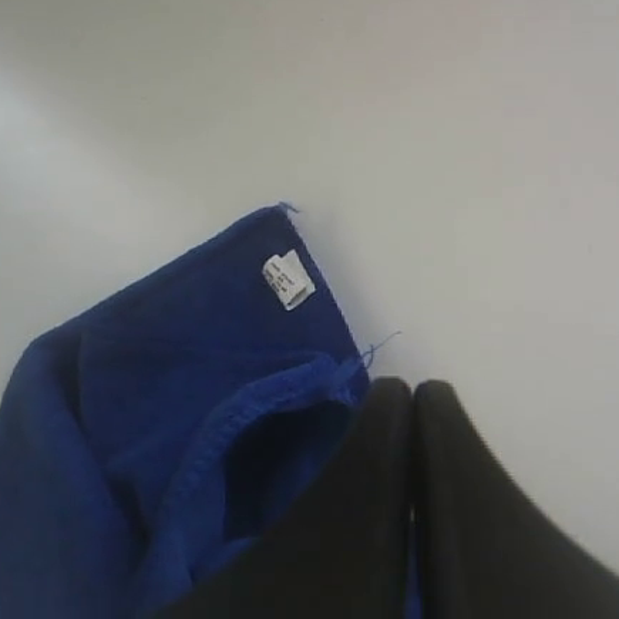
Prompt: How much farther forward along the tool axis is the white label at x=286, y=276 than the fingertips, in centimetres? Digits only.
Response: 21.1

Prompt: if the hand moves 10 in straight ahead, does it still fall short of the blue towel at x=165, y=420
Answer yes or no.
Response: no

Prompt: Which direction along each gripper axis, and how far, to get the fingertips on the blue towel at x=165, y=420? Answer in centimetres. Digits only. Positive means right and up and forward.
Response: -11.0, -11.5, 17.7

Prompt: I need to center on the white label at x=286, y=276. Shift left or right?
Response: left

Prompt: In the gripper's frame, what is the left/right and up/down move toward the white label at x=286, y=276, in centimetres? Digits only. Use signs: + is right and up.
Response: -5.6, -5.8

